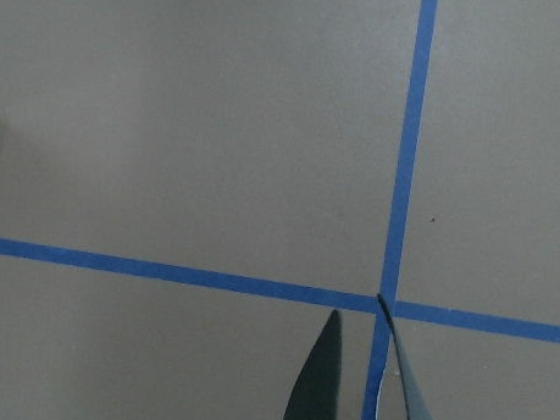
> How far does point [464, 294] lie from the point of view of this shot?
About 0.35 metres
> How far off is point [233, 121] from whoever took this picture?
About 0.37 metres
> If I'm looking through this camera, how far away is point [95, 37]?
About 0.38 metres
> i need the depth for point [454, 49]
About 0.37 metres
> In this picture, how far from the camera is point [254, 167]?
About 0.36 metres
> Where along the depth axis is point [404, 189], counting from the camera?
About 0.36 metres
